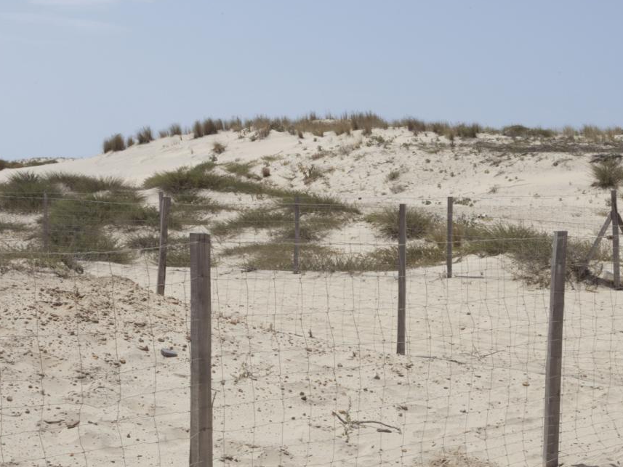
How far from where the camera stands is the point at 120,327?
29.5ft

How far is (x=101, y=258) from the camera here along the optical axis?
17.5m

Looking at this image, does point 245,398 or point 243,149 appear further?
point 243,149

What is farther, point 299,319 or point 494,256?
point 494,256

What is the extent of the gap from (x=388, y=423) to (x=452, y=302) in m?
6.12

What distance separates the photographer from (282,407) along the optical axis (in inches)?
304

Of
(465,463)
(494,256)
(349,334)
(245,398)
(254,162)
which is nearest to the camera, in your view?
(465,463)

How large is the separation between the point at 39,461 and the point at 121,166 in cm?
3413

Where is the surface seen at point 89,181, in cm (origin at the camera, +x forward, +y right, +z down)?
(2975, -690, -161)

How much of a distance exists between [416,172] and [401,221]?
22772 mm

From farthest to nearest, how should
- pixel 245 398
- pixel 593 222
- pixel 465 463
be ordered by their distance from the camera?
pixel 593 222 > pixel 245 398 > pixel 465 463

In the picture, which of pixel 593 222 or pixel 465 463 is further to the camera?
pixel 593 222

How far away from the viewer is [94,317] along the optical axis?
29.8 ft

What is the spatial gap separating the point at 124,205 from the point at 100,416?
16.8 m

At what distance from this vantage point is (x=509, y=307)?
13188mm

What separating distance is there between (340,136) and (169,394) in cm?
3087

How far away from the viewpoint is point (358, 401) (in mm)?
7968

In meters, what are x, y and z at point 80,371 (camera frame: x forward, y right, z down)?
(7.92, -1.92, 1.15)

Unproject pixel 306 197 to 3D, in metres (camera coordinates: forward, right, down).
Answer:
(25.05, -0.13, -0.97)

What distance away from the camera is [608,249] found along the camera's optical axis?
55.2 ft

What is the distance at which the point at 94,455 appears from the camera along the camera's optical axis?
648 centimetres

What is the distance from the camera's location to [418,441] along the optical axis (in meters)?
7.08

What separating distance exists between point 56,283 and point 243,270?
608cm
